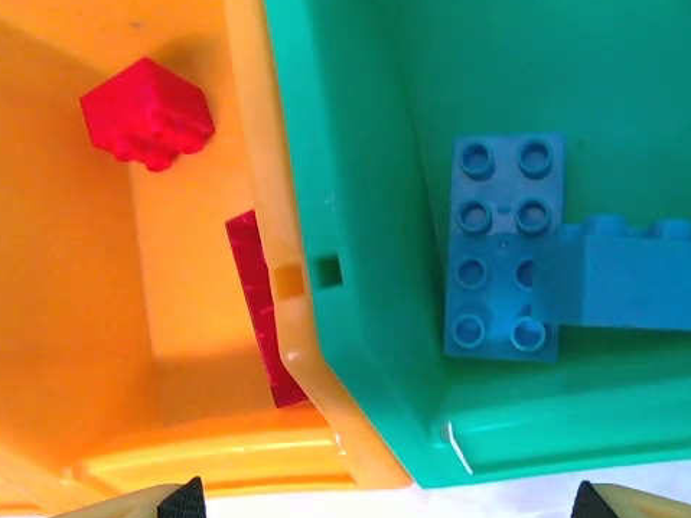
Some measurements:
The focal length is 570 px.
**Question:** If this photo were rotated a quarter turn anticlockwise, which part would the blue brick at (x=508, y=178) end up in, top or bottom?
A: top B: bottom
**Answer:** A

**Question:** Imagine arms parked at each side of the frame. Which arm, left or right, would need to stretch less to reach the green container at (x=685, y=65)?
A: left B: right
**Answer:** B

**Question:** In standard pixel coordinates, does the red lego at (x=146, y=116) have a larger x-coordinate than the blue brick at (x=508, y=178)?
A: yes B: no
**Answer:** B

